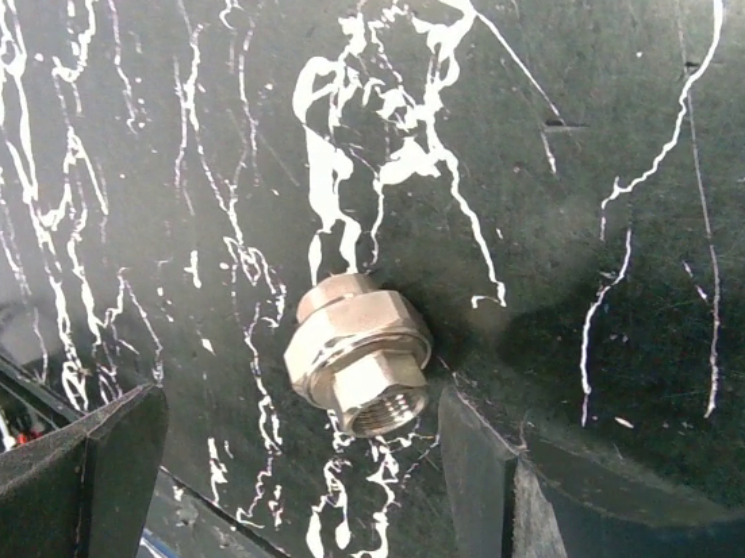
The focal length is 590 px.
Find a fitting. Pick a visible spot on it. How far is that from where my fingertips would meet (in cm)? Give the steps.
Where the fingertips would meet: at (298, 399), depth ~ 14.9 cm
Fitting: at (360, 353), depth ~ 15.8 cm
Ahead = object depth - fingertip depth = 15.8 - 14.9 = 0.9 cm
Right of the fingertips ~ 1.6 cm
Down from the fingertips ~ -1.1 cm
Straight-line distance = sqrt(ahead**2 + right**2 + down**2) = sqrt(0.9**2 + 1.6**2 + (-1.1)**2) = 2.1 cm
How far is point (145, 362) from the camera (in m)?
0.299
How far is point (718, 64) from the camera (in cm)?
11.4
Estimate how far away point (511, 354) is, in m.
0.165
